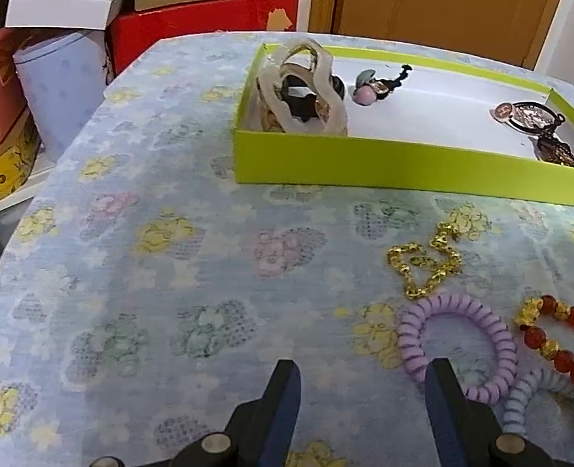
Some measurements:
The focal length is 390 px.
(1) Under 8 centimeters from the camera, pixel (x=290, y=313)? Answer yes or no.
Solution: no
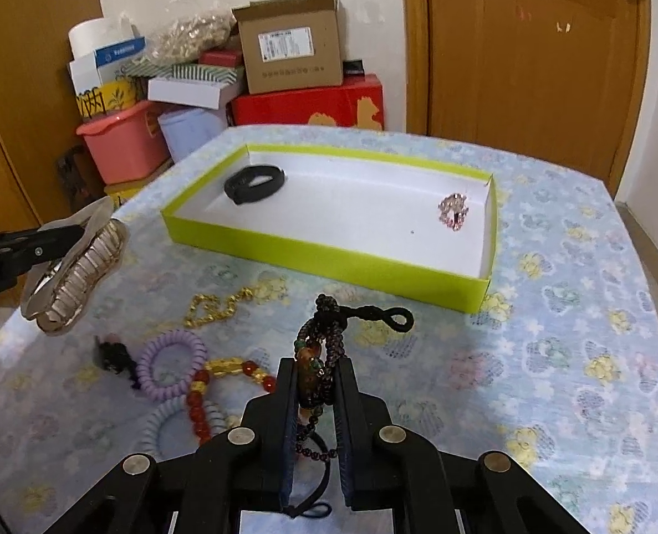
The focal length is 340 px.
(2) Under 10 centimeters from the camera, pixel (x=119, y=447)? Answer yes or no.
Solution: no
